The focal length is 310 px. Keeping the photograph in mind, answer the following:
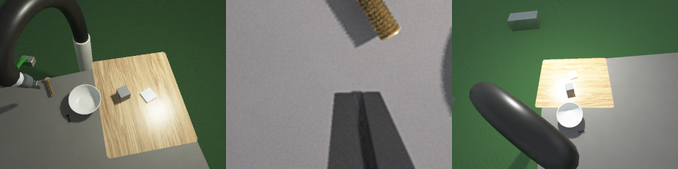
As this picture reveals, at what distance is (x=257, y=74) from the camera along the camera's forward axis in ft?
0.70

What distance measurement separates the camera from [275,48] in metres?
0.21

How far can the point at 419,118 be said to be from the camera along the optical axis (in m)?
0.23

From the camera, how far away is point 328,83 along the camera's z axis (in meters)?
0.22

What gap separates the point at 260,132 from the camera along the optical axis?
22.7cm

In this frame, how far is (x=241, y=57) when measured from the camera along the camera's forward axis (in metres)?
0.21

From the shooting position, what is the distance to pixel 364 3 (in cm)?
18.8

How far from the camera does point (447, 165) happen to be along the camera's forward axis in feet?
0.81
